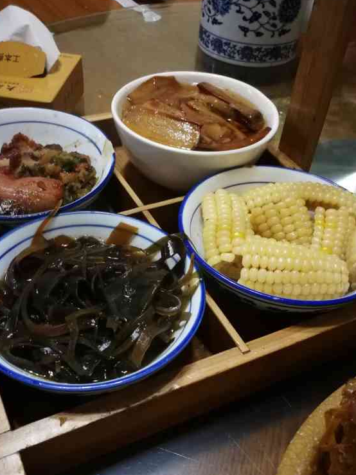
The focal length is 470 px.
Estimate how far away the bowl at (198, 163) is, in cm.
44.4
